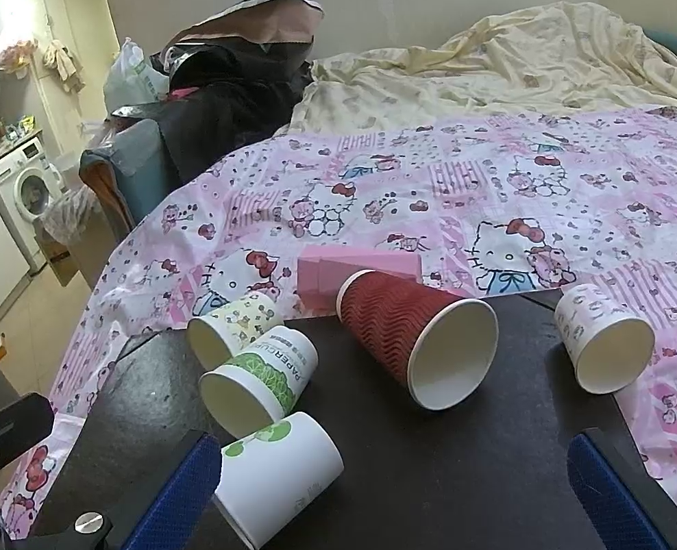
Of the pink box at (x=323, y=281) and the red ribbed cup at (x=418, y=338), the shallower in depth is the red ribbed cup.
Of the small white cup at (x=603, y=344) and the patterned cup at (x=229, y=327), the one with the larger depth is the patterned cup.
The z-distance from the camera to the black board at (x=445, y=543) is 21.4 centimetres.
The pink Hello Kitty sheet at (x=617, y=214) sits 44.8 centimetres from the camera.
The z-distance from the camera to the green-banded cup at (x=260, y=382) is 28.8 centimetres.
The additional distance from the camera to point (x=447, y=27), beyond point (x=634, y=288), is 111.5 centimetres.
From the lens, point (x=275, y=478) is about 22.7 centimetres away.
